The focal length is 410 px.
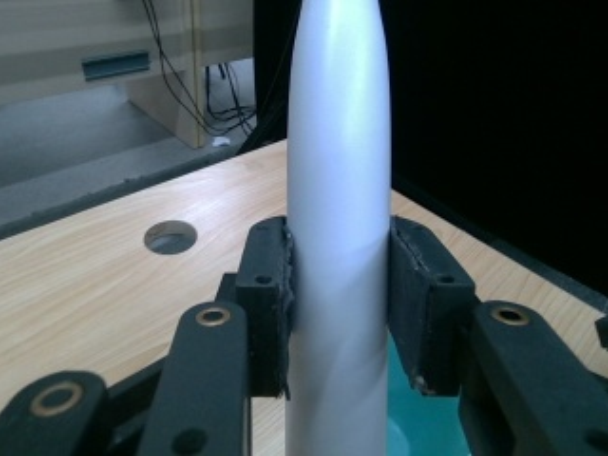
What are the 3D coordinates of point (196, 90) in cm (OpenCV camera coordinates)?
(-39.9, -51.2, 151.9)

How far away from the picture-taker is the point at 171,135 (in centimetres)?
171.0

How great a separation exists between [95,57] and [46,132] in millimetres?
588

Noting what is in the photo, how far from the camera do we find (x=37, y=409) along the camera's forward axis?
52 millimetres

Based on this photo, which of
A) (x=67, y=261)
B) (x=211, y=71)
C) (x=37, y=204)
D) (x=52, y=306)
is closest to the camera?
(x=52, y=306)

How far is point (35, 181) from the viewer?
1370 mm

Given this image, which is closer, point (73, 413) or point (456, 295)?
point (73, 413)

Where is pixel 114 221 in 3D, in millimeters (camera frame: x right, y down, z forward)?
(-186, -7, 399)

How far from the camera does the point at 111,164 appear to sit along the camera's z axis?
1.50m

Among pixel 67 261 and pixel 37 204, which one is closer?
pixel 67 261

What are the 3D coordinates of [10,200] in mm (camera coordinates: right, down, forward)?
(-938, -89, 1283)

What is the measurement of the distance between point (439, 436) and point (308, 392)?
0.17m

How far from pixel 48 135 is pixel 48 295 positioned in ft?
5.16

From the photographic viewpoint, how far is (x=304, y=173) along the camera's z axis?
0.294 ft

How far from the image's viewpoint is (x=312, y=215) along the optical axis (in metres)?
0.09

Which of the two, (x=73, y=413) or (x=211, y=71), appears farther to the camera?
(x=211, y=71)

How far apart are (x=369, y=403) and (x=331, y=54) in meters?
0.08

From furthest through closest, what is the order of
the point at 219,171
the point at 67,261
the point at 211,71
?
the point at 211,71 → the point at 219,171 → the point at 67,261

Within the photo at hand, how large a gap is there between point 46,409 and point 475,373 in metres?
0.07

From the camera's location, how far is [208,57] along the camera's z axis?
4.905 ft

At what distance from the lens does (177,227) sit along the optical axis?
0.40 meters

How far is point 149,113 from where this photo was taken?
1817 mm
